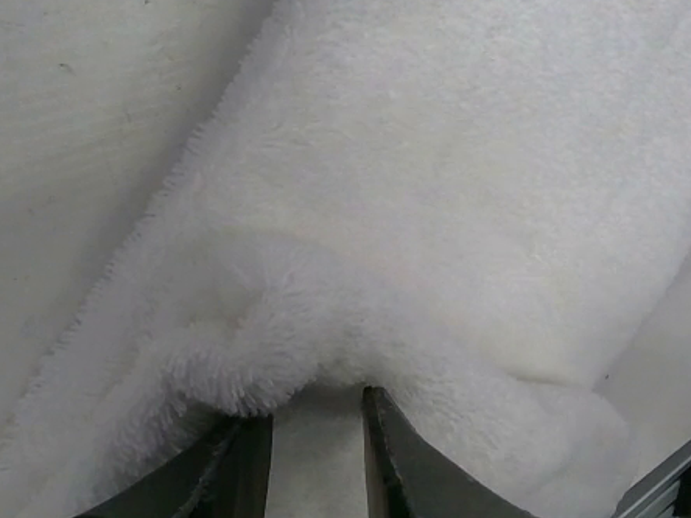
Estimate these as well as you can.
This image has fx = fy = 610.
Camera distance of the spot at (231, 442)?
103 millimeters
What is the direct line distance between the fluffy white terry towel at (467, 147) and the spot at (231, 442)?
94 millimeters
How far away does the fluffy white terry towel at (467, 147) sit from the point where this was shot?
155 millimeters
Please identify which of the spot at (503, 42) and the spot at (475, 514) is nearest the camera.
the spot at (475, 514)
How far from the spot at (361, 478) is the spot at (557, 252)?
93 millimeters
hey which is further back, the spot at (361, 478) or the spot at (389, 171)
the spot at (361, 478)
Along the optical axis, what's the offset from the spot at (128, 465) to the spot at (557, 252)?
60 millimeters
